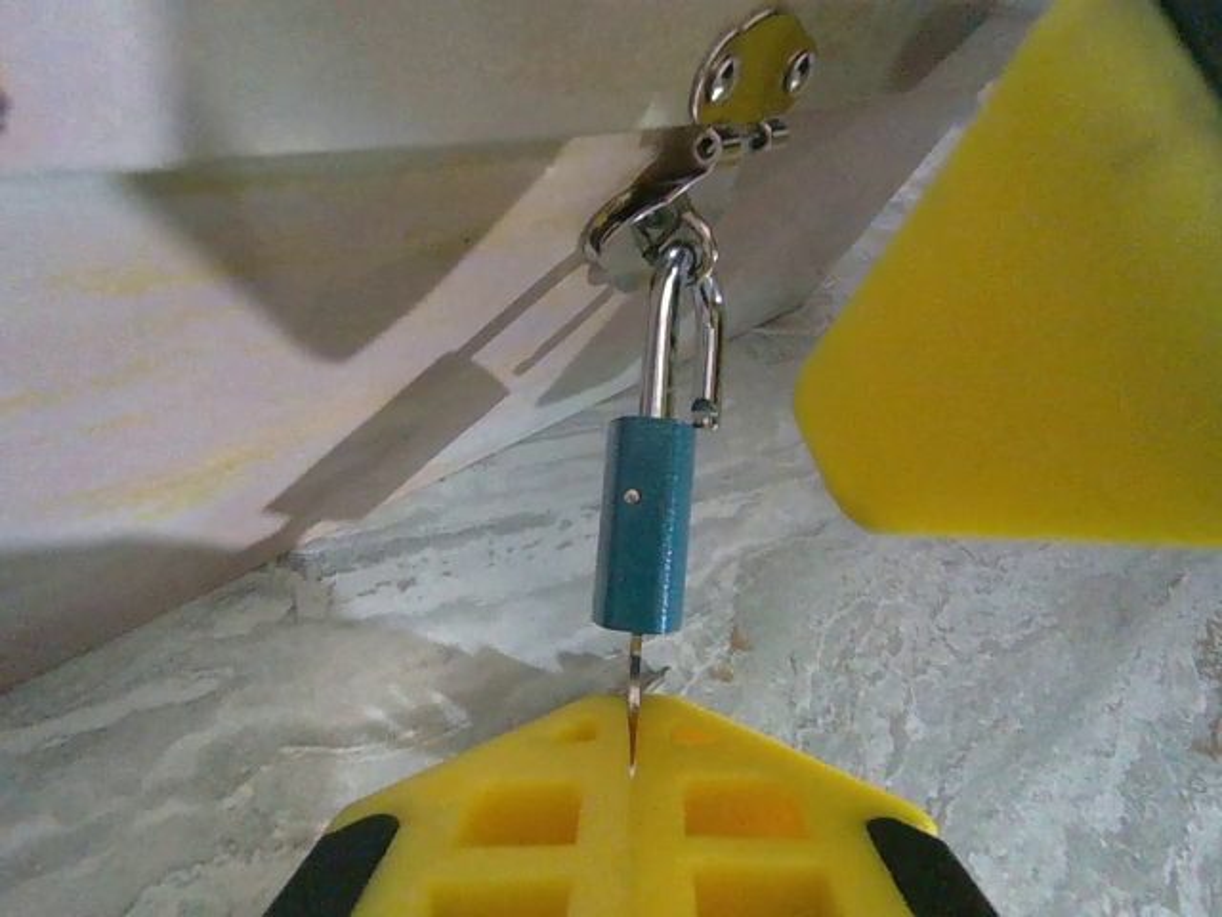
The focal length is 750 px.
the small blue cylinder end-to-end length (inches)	1.0
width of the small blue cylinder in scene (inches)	0.4
